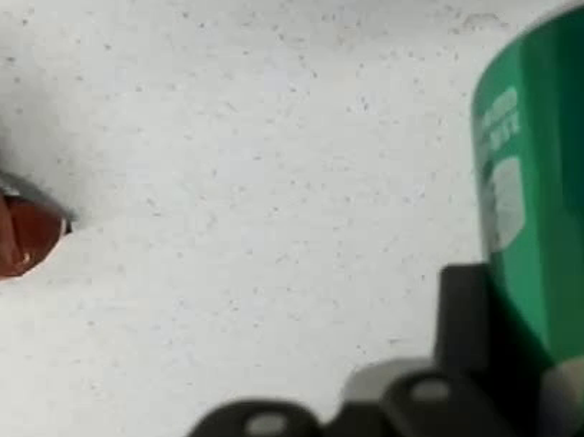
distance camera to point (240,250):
559 mm
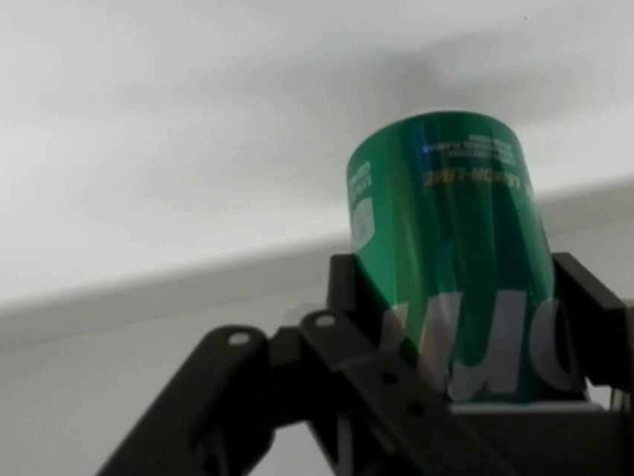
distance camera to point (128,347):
432 mm
